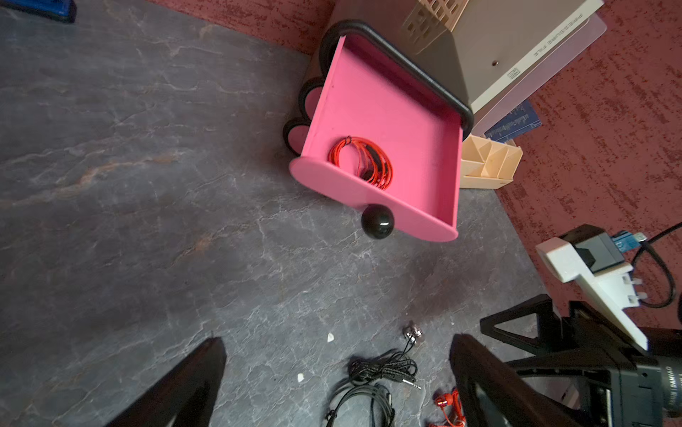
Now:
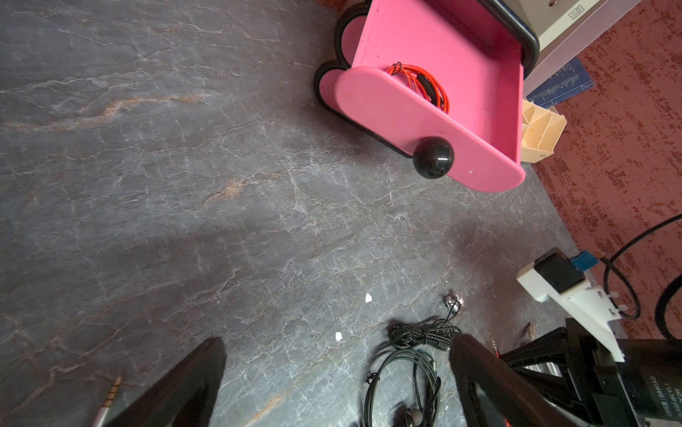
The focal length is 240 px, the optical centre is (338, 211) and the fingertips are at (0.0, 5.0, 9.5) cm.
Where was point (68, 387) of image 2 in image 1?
out of view
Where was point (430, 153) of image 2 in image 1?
[374, 219]
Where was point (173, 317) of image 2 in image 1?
[142, 375]
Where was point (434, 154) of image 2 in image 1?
[377, 220]
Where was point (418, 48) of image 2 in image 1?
[370, 116]
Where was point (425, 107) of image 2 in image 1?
[365, 187]
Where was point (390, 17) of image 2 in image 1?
[344, 91]
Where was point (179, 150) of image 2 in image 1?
[152, 211]
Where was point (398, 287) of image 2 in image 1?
[360, 324]
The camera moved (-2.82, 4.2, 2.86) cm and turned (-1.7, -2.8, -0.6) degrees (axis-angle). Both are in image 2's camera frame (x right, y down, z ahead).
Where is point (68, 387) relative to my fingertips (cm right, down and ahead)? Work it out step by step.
Match in image 1: out of view, so can't triangulate
Estimated depth ≈ 13.7 cm
Right of the camera ≈ -15.5 cm
Down from the camera ≈ 9.4 cm
From the fingertips = (right, down, depth) - fingertips = (-15.5, 9.4, 13.7) - (0.0, 5.0, 9.5) = (-15.5, 4.4, 4.2) cm
Between the fingers? no
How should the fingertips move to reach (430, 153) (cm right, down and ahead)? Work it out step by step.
Match in image 1: (374, 219)
Lens distortion: small
Without the rotation = (374, 219) rotated by (1.7, 2.8, 0.6) degrees = (386, 212)
Disparity in y = 212 - 153 = 59 px
Pixels from centre = 212 - 211 = 1 px
Depth = (focal length × move down - pixels from centre × move ahead) / disparity = (240 × 4.2 - 1 × 2.86) / 59 = (1008 - 2.86) / 59 = 1005.14 / 59 = 17.0 cm
Right of the camera ≈ 6.6 cm
Down from the camera ≈ -3.9 cm
From the fingertips = (right, down, depth) - fingertips = (6.6, -3.9, 17.0) - (0.0, 5.0, 9.5) = (6.6, -8.9, 7.5) cm
Between the fingers? no
